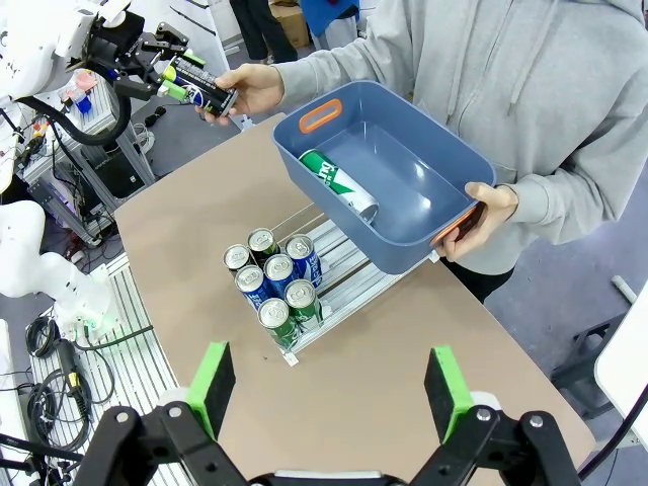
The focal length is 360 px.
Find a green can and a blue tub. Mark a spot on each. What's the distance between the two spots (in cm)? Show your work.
Green can: pixel (275, 318), depth ≈ 57.8 cm
Blue tub: pixel (399, 154), depth ≈ 55.6 cm
Gap across the image ≈ 32.8 cm
Depth gap = 57.8 - 55.6 = 2.2 cm
Straight-line distance = √(gap across the image² + depth gap²) = √(32.8² + 2.2²) = 32.9 cm
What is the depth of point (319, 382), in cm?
65.2
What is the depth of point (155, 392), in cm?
80.1
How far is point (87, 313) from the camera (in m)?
0.86
